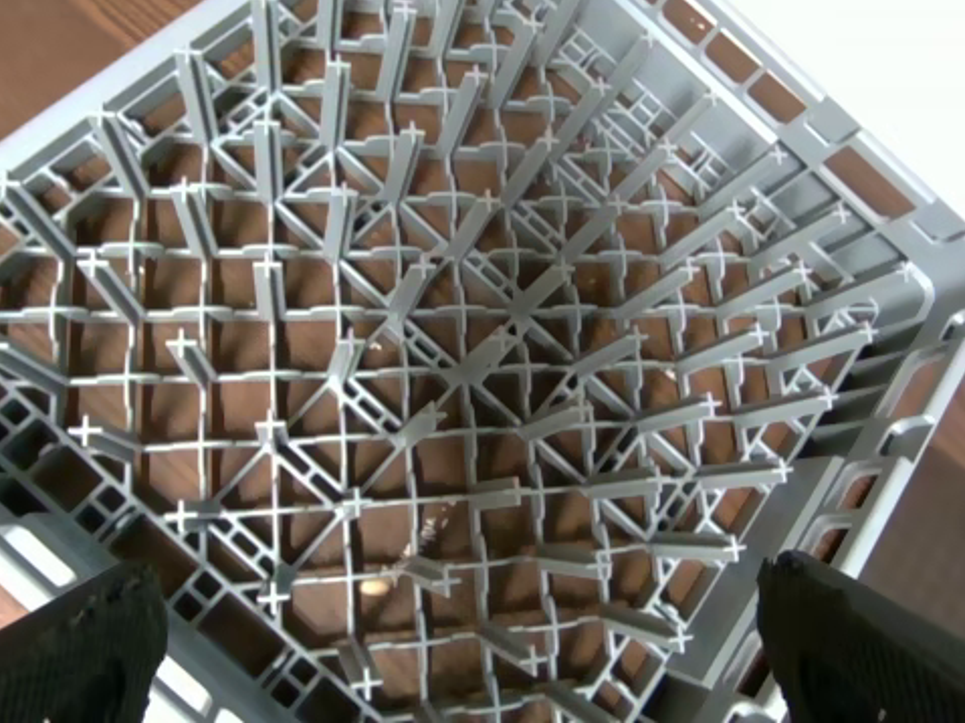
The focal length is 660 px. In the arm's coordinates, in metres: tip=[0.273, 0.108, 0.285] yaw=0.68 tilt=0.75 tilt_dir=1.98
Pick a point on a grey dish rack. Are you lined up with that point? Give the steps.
Grey dish rack: at (473, 267)
Spot straight below the gripper: (322, 548)
Error right in the picture ≈ 0.086 m
Error up in the picture ≈ 0.176 m
Picture right, in the arm's axes = (cos(yaw), sin(yaw)) = (cos(0.68), sin(0.68)) = (0.778, 0.629)
Picture up, in the arm's axes = (-sin(yaw), cos(yaw)) = (-0.629, 0.778)
Move = error right * picture right + error up * picture up = 0.086 * (0.778, 0.629) + 0.176 * (-0.629, 0.778) = (-0.044, 0.191) m
Target = tip + move = (0.273, 0.108) + (-0.044, 0.191) = (0.229, 0.299) m
Length of the move = sqrt((-0.044)^2 + 0.191^2) = 0.196 m
Lined up (within 0.02 m)? 0.196 >= 0.02, so no
